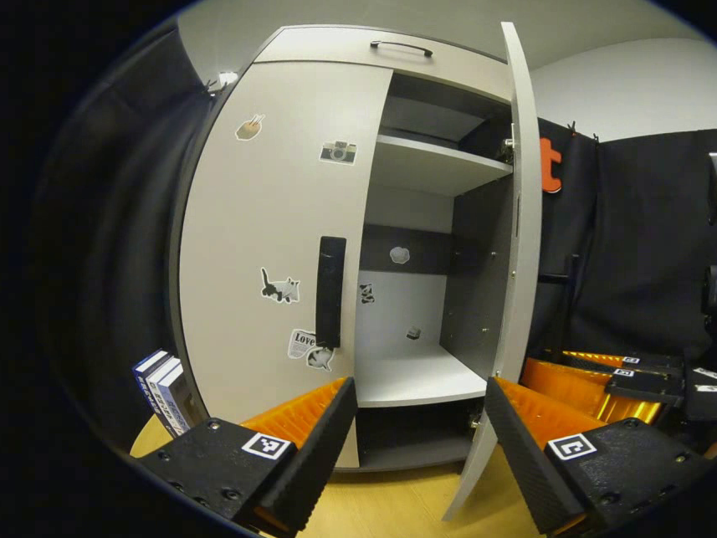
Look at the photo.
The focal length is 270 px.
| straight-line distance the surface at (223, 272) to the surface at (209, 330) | 93 millimetres |
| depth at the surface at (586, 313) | 822 millimetres |
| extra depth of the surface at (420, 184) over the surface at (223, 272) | 265 millimetres |
